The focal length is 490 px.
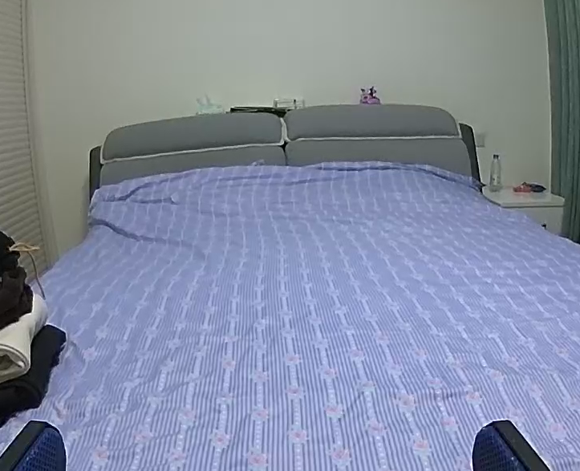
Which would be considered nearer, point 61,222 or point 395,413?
point 395,413

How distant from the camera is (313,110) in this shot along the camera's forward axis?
7.763 feet

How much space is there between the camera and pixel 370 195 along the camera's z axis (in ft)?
6.099

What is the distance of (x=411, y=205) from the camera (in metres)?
1.754

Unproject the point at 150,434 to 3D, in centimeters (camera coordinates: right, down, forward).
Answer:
(-18.1, 25.6, 58.5)

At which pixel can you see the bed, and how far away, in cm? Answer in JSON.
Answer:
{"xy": [315, 350], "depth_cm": 77.0}

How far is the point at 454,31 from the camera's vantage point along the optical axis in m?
2.419

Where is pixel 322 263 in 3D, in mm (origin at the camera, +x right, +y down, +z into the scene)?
(77, 67, 1175)

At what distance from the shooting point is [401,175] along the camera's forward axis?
2.049 meters

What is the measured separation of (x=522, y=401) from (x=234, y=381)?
419 millimetres

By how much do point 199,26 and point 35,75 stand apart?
3.115 ft

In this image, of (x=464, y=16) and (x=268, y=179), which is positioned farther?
(x=464, y=16)

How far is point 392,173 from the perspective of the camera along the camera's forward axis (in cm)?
207.2

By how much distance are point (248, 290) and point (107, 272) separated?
417 mm

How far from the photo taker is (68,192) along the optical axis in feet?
8.276

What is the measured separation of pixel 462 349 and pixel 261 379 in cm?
32.7

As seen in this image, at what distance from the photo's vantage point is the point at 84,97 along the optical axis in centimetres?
242.4

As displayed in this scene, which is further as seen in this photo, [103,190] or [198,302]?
[103,190]
